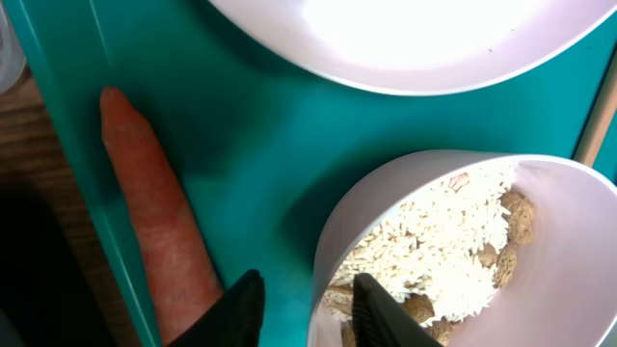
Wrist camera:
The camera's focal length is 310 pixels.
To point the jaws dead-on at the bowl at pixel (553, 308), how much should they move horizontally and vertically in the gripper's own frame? Roughly 9.3 cm to the right and 2.4 cm down.
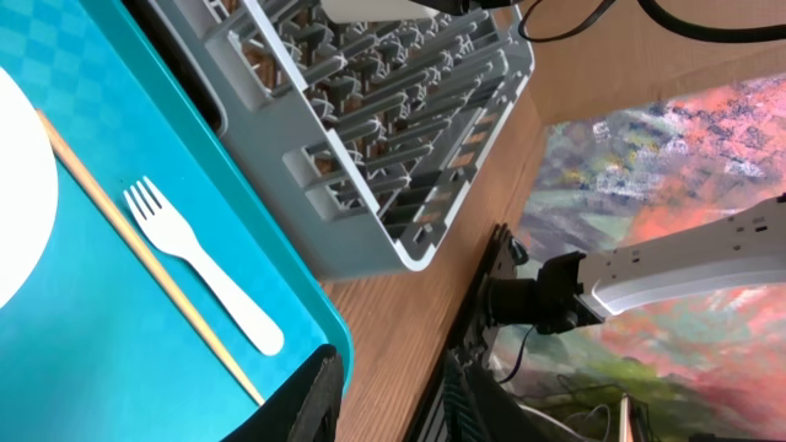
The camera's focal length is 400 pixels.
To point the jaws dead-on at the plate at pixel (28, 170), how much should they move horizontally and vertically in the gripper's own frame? Roughly 19.0 cm to the left and 0.6 cm up.
